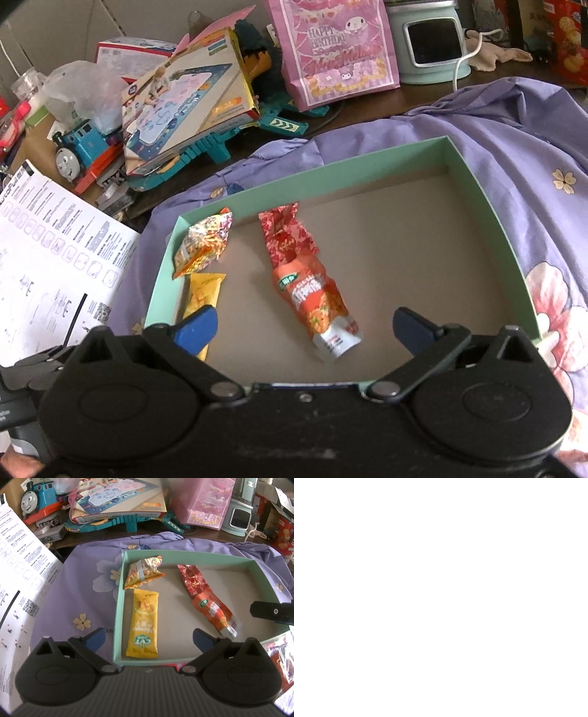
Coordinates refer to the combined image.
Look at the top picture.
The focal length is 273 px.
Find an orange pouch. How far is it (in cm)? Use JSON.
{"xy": [320, 305], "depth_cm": 25.1}
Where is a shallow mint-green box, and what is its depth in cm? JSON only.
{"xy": [489, 205], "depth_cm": 19.8}
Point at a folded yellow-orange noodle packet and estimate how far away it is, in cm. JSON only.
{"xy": [203, 245], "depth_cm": 30.8}
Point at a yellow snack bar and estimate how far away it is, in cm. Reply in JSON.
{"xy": [202, 294], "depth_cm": 31.6}
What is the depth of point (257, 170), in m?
0.45
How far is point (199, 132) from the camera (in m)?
0.45
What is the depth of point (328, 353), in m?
0.23
